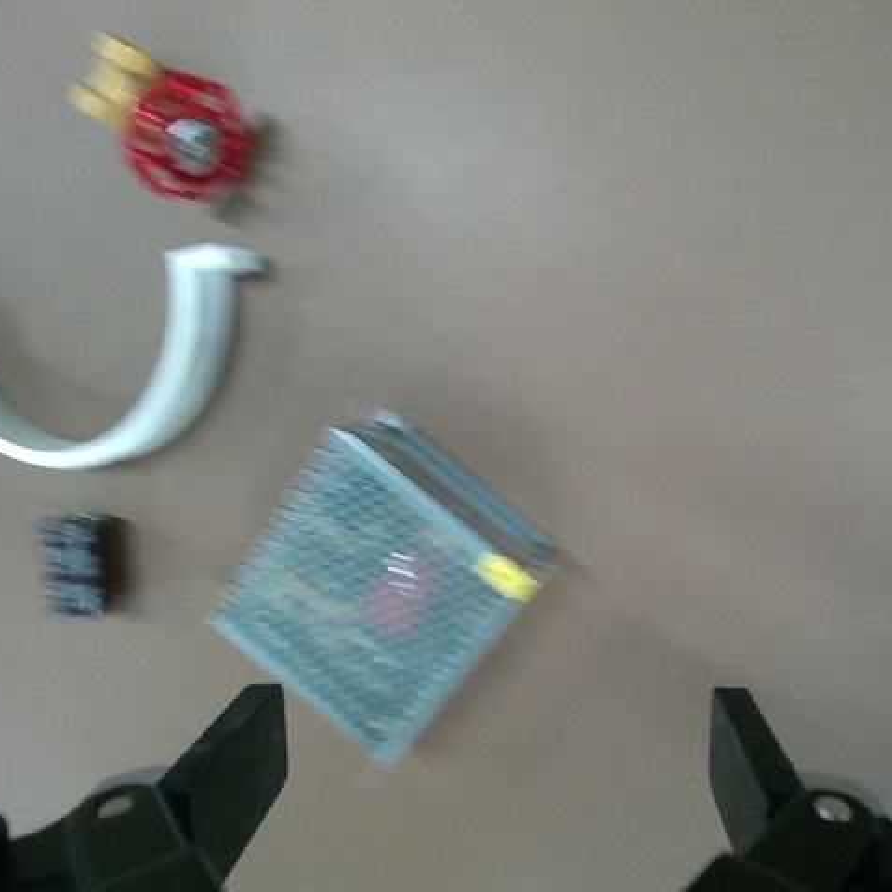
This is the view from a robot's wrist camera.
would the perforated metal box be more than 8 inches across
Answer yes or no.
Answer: No
